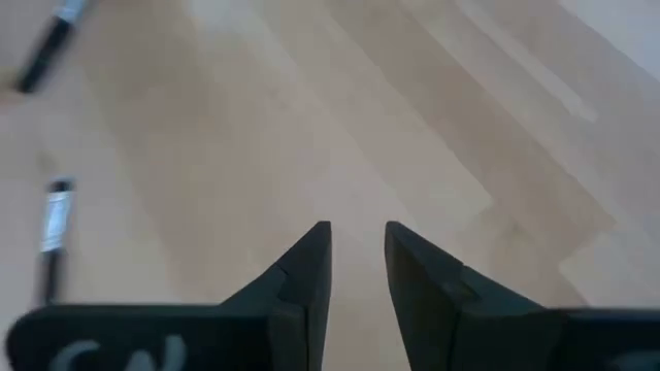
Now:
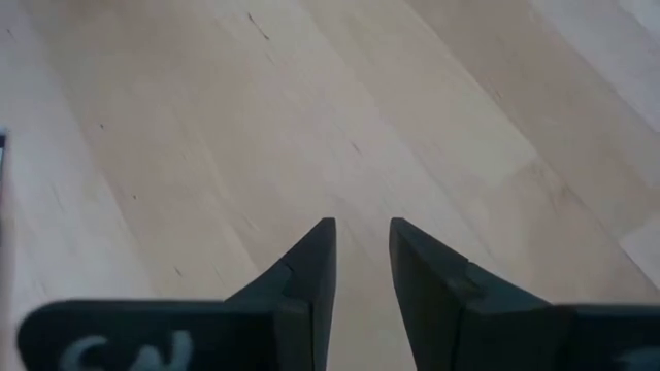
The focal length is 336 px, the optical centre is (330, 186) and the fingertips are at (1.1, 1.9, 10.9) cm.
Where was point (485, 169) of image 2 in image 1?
[452, 212]
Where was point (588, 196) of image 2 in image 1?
[533, 232]
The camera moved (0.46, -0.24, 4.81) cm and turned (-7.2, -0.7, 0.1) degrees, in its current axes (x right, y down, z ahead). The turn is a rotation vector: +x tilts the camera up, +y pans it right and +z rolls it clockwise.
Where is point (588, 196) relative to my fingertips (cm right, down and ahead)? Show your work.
Match in image 1: (533, 232)
Lens distortion: small
With the camera's turn undone = (533, 232) rotated by (7.2, 0.7, -0.1) degrees = (537, 189)
Shift in x = 537 - 588 = -51 px
Pixels from centre = 537 - 330 = 207 px
Depth = (focal length × move right - pixels from centre × move ahead) / shift = (336 × 0.46 - 207 × 4.81) / (-51) = (154.56 - 995.67) / (-51) = -841.11 / (-51) = 16.5 cm
Right of the camera ≈ 12.9 cm
Down from the camera ≈ 0.5 cm
From the fingertips = (right, down, depth) - fingertips = (12.9, 0.5, 16.5) - (1.1, 1.9, 10.9) = (11.8, -1.4, 5.6) cm
Between the fingers? no
